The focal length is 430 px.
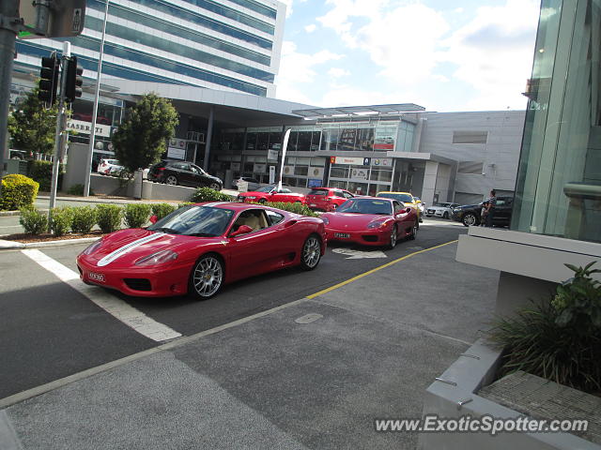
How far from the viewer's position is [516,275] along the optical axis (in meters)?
4.61

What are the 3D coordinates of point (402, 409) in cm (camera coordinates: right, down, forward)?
(78, 141, 329)

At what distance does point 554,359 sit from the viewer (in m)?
3.11

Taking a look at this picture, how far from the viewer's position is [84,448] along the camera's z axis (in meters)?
2.67

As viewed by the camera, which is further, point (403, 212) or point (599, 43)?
point (403, 212)

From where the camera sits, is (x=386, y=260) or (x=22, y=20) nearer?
(x=22, y=20)

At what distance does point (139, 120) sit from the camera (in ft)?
69.4

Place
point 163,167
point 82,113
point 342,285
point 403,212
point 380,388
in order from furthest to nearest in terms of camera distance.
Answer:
point 82,113
point 163,167
point 403,212
point 342,285
point 380,388

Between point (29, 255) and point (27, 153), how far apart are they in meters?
18.5

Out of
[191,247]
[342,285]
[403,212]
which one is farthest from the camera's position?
[403,212]

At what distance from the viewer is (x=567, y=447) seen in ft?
7.05

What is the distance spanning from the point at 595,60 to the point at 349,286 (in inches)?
173

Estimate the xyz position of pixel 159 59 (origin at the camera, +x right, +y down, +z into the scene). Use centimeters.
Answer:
(-2010, -2357, 6100)

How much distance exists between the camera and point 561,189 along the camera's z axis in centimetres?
425

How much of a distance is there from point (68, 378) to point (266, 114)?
160 ft

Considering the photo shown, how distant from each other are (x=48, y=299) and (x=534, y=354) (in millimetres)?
5595

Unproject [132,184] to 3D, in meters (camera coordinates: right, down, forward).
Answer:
(-8.49, -2.07, 21.72)

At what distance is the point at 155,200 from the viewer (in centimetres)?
2211

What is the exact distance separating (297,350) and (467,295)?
371 centimetres

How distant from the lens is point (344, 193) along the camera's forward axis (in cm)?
2480

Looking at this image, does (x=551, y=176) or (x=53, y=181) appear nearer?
(x=551, y=176)

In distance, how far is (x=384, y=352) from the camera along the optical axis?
435 centimetres

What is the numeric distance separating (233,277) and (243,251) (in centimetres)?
43
